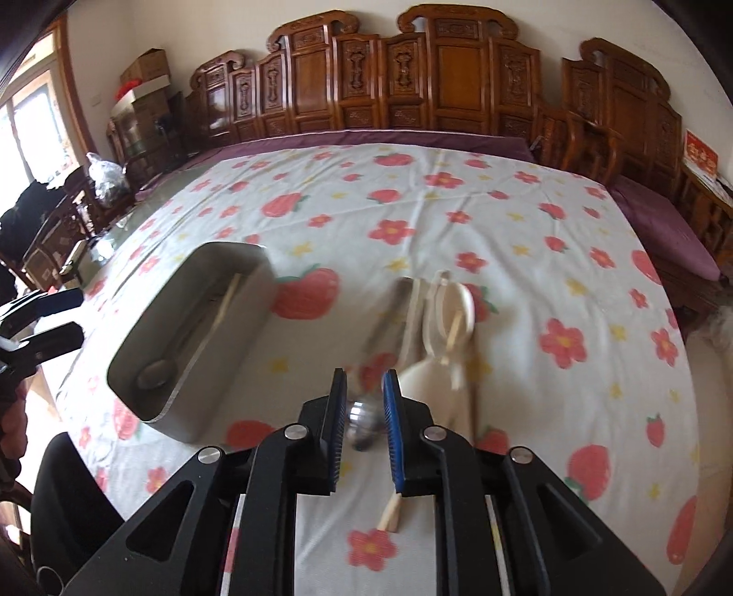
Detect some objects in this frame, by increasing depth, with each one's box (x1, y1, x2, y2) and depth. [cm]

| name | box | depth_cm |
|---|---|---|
| metal spoon | [346, 394, 385, 451] | 20.0 |
| metal spoon | [137, 359, 177, 391] | 23.5 |
| gray metal tray | [107, 242, 276, 442] | 28.5 |

